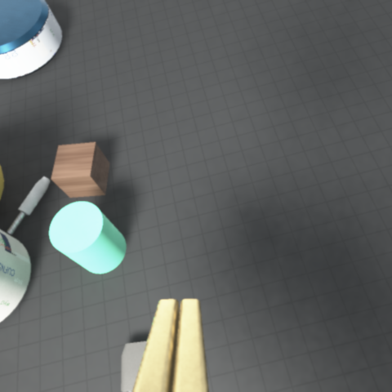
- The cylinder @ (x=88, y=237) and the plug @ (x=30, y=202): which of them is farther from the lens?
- The plug, by depth.
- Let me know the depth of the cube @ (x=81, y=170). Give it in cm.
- Close to 25.0 centimetres.
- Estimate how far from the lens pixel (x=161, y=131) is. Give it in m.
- Around 0.290 metres.
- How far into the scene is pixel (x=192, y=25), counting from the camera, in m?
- Estimated at 0.343 metres.
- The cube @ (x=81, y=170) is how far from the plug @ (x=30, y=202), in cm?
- I get 5.2 centimetres.
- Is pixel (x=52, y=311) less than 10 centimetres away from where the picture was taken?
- no
